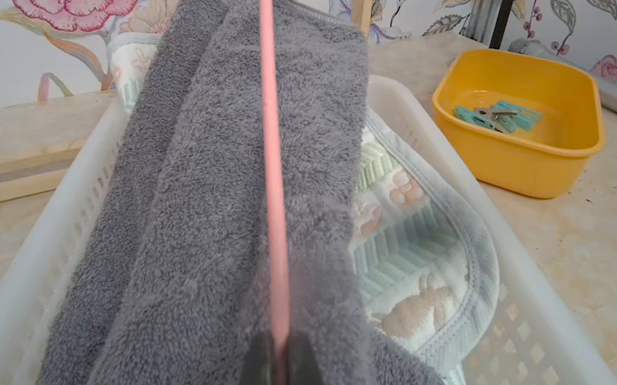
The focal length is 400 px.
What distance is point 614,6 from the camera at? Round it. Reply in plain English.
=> I'd estimate 0.66 m.
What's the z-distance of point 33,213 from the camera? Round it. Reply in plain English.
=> Looks like 0.37 m.
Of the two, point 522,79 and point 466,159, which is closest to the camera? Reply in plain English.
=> It looks like point 466,159 is nearer.
